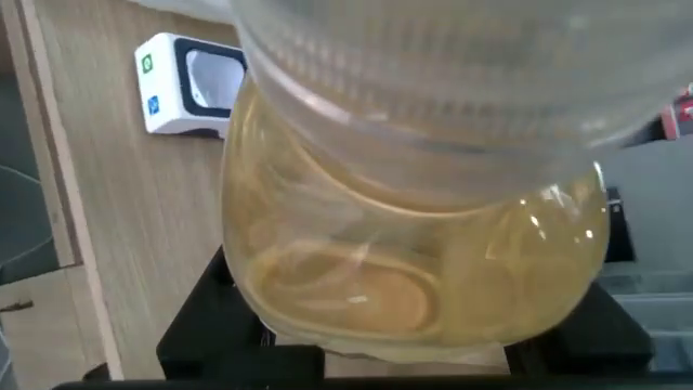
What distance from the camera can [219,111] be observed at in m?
0.380

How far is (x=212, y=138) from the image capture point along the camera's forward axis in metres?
0.425

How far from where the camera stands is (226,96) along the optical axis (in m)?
0.388
